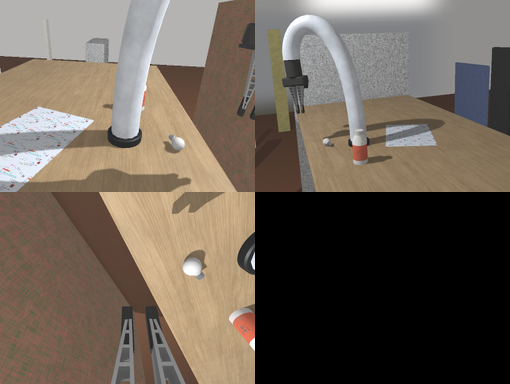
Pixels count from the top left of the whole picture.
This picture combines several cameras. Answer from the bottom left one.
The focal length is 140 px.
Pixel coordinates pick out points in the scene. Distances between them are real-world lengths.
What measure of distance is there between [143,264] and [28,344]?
0.355 meters

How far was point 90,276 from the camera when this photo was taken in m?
0.887

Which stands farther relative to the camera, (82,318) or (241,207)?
(82,318)

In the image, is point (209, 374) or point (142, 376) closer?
point (209, 374)

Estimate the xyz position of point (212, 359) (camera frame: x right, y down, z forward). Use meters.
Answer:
(0.297, 0.251, 0.507)

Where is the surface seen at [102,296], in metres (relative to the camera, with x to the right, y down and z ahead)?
(-0.162, 0.055, 0.921)

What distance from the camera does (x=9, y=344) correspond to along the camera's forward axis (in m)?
0.329

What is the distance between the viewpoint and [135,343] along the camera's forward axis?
1151 millimetres

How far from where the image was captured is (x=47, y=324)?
447 mm

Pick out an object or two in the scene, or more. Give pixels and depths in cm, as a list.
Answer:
- bulb [193, 268]: 23.6 cm

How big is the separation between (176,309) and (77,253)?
0.703 metres

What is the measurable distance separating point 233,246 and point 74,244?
811 millimetres

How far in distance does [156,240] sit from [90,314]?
21.99 inches

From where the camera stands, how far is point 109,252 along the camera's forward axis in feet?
3.671

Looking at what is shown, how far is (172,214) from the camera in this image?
0.696 feet

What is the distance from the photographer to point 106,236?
1.046 meters

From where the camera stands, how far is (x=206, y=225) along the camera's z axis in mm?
225

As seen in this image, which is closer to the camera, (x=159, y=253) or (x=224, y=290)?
(x=159, y=253)
